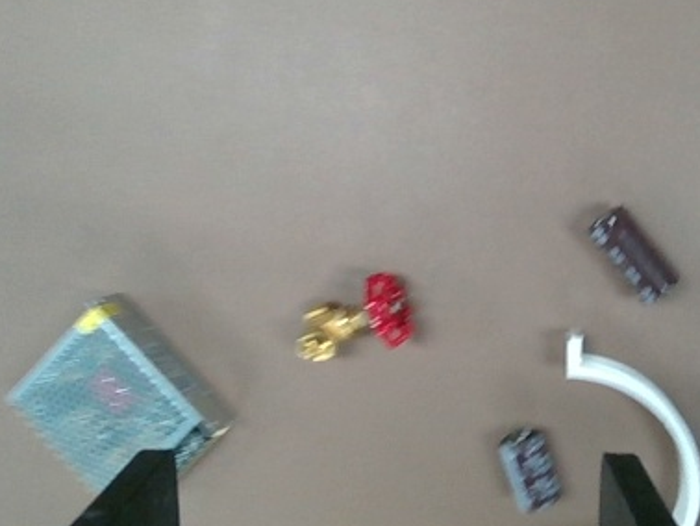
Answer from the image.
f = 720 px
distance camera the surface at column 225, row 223 roughly 20.9 inches
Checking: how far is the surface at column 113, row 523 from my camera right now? roughly 5.1 inches
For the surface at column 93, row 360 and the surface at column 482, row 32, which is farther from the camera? the surface at column 93, row 360
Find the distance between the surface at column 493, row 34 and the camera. roughly 18.4 inches
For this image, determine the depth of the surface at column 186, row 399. roughly 20.6 inches
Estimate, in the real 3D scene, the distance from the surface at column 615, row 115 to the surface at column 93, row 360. roughly 15.9 inches
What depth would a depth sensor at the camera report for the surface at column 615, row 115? roughly 17.9 inches
